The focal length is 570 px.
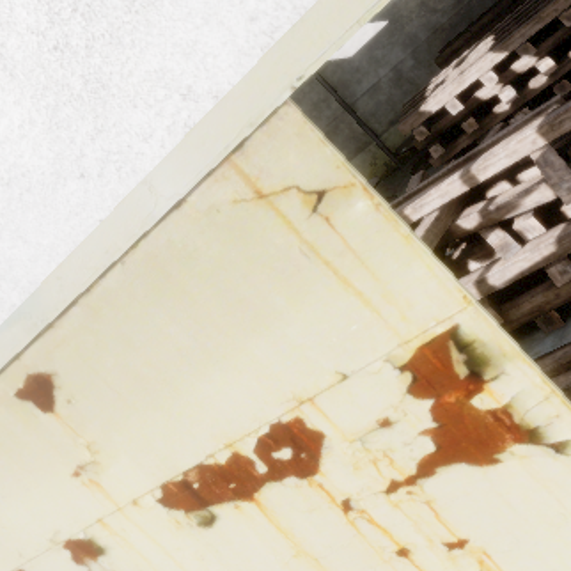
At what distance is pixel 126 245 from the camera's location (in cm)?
165

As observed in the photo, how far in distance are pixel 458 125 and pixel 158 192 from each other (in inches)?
450

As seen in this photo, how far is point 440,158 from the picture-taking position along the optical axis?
11.3 metres

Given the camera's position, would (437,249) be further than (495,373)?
Yes

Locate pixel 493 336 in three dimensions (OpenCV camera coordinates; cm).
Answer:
(51, 11, 151)

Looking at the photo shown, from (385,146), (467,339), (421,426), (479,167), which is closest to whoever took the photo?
(467,339)

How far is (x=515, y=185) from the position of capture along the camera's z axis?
7038 mm

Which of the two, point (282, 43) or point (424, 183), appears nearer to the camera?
point (282, 43)

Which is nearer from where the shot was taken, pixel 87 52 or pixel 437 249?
pixel 87 52

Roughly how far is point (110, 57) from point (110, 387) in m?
1.10

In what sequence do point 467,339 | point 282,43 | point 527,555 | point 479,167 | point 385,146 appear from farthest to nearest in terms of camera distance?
point 385,146 > point 479,167 > point 527,555 > point 467,339 > point 282,43

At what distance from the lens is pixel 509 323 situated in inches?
272

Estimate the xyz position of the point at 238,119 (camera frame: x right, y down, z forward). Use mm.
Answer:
(-120, -422, 1372)

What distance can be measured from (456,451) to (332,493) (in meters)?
0.43

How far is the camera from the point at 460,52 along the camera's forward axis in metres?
14.6

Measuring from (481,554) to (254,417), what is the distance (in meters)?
0.76

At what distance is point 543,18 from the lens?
9592 millimetres

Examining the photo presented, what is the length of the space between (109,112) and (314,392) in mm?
998

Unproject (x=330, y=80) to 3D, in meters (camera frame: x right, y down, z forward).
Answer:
(1.37, -6.36, 16.85)

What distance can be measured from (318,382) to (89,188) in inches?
34.5

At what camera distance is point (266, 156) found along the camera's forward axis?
1.41m

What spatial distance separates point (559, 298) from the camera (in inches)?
259

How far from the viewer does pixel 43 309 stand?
1.86 meters
